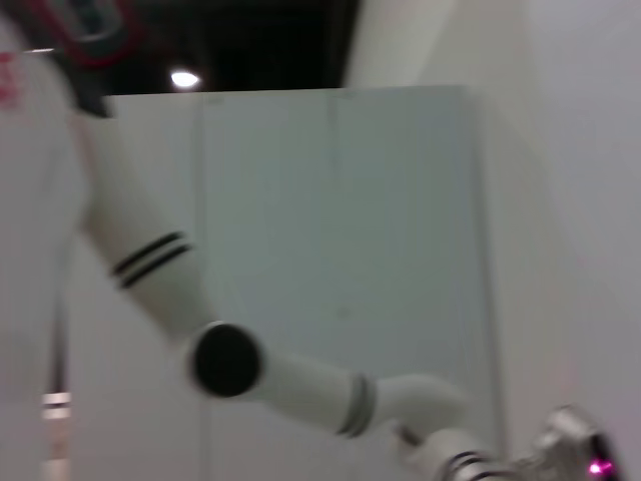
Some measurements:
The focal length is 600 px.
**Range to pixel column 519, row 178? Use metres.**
1.27

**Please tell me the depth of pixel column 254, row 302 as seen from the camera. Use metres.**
1.60

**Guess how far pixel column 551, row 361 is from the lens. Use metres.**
1.14

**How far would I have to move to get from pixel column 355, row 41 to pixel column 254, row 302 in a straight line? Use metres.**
1.91

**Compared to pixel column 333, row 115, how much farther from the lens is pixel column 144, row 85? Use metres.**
3.09

